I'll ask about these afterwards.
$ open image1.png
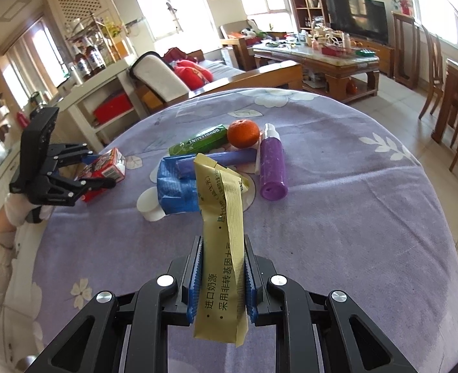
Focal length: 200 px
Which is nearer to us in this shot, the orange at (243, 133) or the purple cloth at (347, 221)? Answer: It looks like the purple cloth is nearer.
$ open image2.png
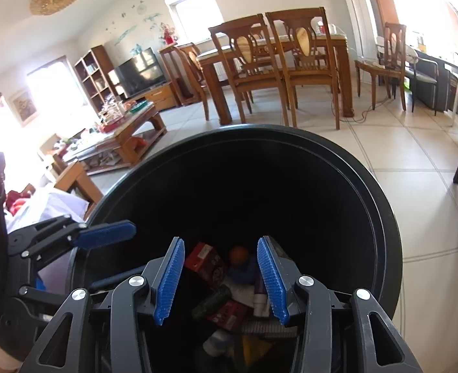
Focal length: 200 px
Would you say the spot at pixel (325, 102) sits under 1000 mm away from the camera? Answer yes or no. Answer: No.
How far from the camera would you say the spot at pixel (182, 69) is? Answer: 2844 mm, roughly.
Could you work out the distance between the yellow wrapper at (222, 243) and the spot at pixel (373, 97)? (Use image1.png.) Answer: 2296 mm
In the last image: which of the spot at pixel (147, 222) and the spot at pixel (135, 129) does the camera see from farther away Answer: The more distant is the spot at pixel (135, 129).
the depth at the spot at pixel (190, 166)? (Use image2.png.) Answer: Maybe 252 mm.
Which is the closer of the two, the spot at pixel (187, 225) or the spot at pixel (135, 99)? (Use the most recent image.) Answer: Pretty sure it's the spot at pixel (187, 225).
